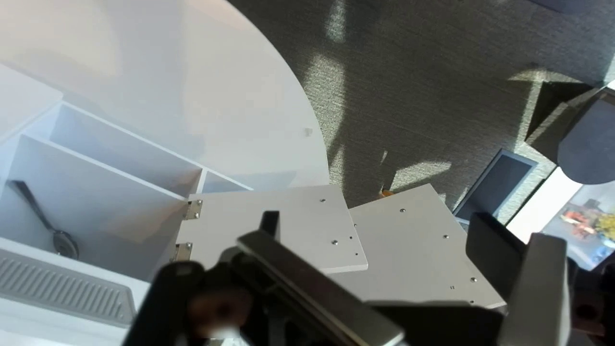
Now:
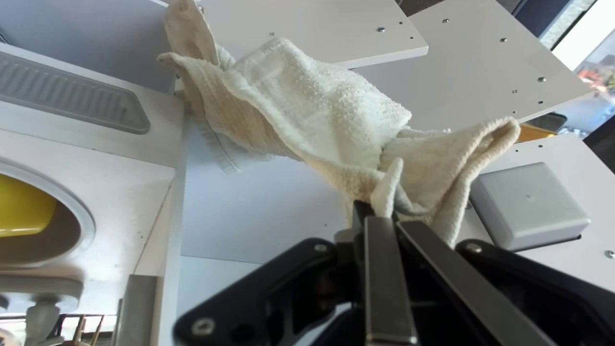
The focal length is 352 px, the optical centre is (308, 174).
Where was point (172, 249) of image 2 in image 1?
out of view
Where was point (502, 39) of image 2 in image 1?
[445, 236]
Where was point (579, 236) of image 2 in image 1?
out of view
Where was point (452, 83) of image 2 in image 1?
[402, 271]
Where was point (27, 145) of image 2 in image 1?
[33, 343]
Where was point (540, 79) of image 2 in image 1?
[472, 279]
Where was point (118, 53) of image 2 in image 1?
[125, 224]
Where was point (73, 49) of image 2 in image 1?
[89, 220]
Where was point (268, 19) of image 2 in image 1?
[249, 219]
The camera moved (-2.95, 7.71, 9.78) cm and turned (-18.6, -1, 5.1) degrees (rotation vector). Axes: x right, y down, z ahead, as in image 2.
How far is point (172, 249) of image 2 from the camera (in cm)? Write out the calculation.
Match in image 1: out of view, so can't triangulate
Depth ≈ 23.7 cm
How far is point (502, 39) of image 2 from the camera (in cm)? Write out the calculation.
Match in image 1: (445, 236)
Lens distortion: small
Corrected for the turn = (445, 236) rotated by (18.6, 1, -5.1) degrees = (452, 108)
Disparity in y = 108 - 39 = 69 px
Pixels from centre = 108 - 174 = -66 px
Depth = (focal length · move down - pixels from centre · move ahead) / disparity = (352 · 7.71 - (-66) · 9.78) / 69 = (2713.92 - (-645.48)) / 69 = 3359.4 / 69 = 48.7 cm
